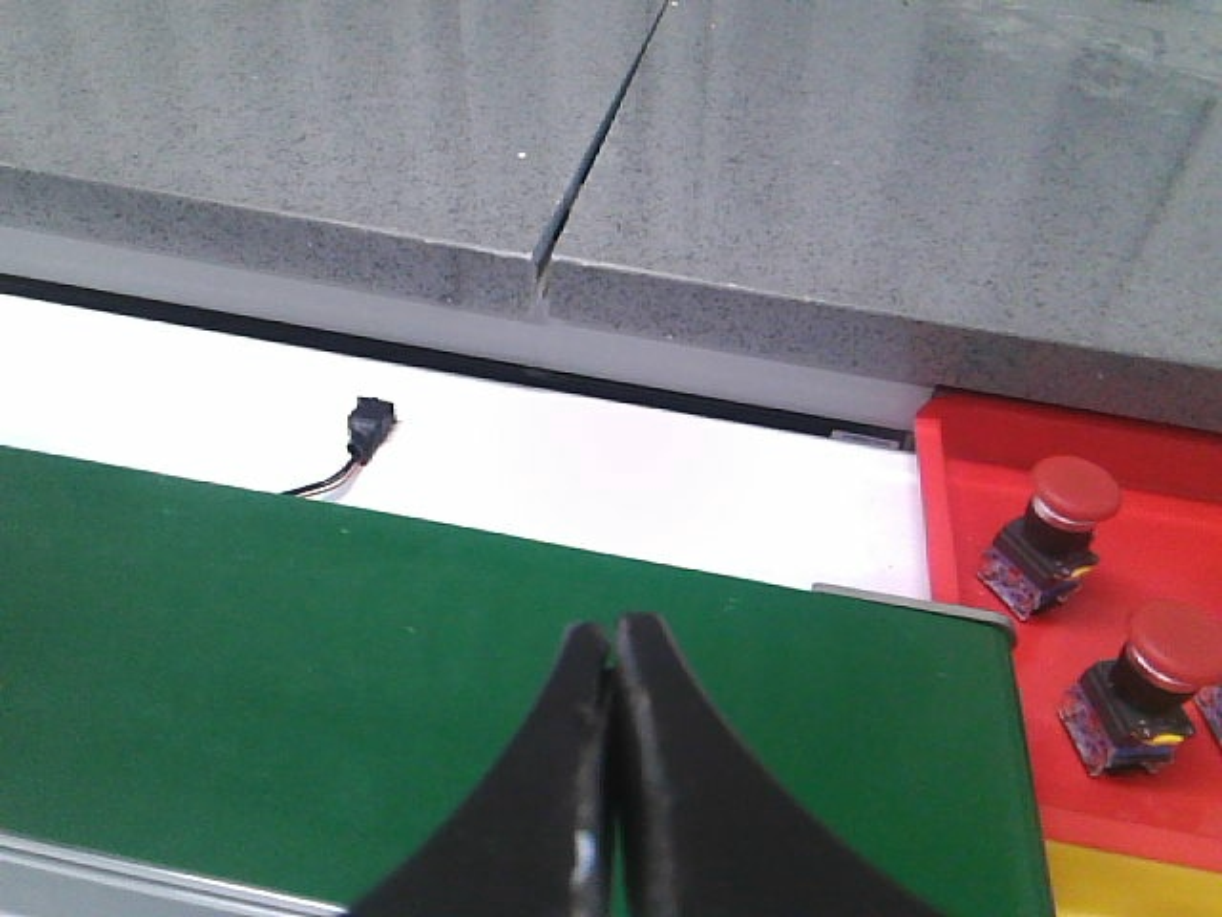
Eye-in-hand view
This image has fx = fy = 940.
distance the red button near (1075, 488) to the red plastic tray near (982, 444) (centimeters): 11
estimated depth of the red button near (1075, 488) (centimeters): 41
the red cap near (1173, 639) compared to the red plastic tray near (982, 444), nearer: red cap
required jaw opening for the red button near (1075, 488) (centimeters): 4
